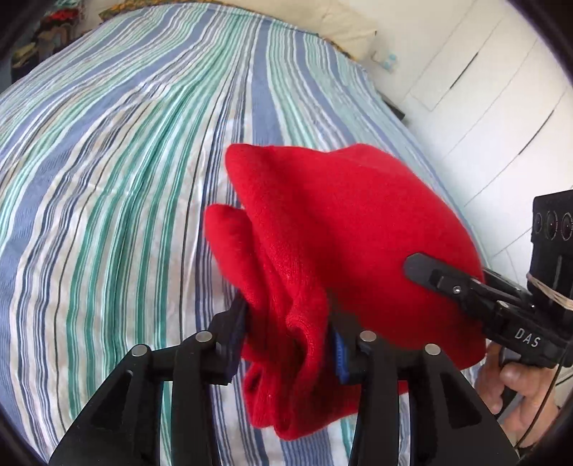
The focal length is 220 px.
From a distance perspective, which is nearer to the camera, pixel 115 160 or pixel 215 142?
pixel 115 160

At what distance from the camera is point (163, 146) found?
24.5cm

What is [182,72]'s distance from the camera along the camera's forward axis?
41.0cm

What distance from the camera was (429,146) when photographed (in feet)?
4.40

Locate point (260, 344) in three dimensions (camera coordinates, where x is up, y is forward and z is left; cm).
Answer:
(-5.5, 10.1, 1.2)

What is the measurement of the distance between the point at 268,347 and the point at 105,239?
181mm

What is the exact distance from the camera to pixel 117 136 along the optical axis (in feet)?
0.73

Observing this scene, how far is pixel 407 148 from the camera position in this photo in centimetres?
63.4

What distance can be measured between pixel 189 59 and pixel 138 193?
0.60 m

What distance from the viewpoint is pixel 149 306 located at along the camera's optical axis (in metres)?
0.15

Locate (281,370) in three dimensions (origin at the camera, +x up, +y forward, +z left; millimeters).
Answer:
(-68, 97, 2)

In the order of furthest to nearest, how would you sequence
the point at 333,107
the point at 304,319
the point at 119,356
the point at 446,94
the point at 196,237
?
the point at 446,94 → the point at 333,107 → the point at 196,237 → the point at 119,356 → the point at 304,319

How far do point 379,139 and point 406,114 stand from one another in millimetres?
1470

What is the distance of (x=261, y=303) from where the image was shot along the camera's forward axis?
104mm

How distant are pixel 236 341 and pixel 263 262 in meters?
0.05

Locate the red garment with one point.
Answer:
[322, 232]

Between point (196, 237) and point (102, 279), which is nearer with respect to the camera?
point (102, 279)

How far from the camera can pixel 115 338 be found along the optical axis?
0.412 ft
